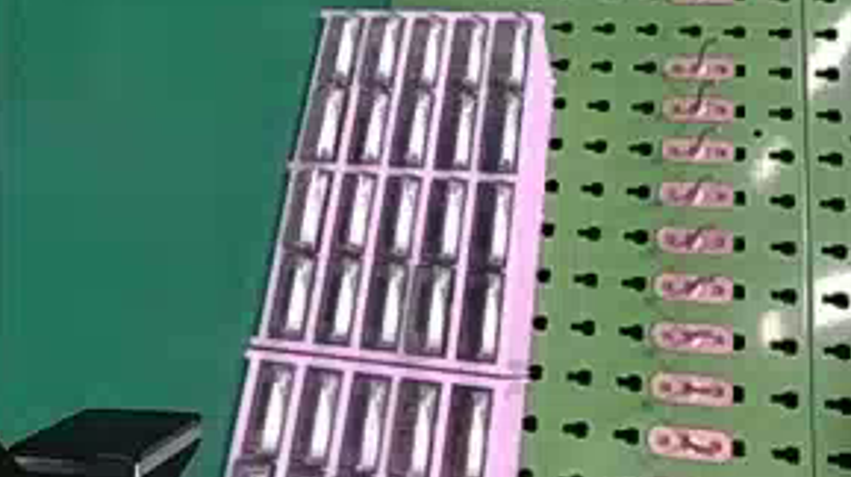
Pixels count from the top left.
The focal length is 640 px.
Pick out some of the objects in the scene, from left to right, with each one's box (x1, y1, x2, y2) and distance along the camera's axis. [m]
pink pegboard hook: [648, 427, 733, 462], 0.609 m
pink pegboard hook: [651, 374, 733, 409], 0.619 m
pink pegboard hook: [654, 324, 736, 356], 0.634 m
pink pegboard hook: [657, 274, 736, 303], 0.656 m
pink pegboard hook: [657, 227, 736, 256], 0.670 m
pink pegboard hook: [660, 180, 736, 209], 0.679 m
pink pegboard hook: [663, 127, 736, 165], 0.694 m
pink pegboard hook: [665, 80, 736, 124], 0.709 m
pink pegboard hook: [665, 38, 736, 82], 0.723 m

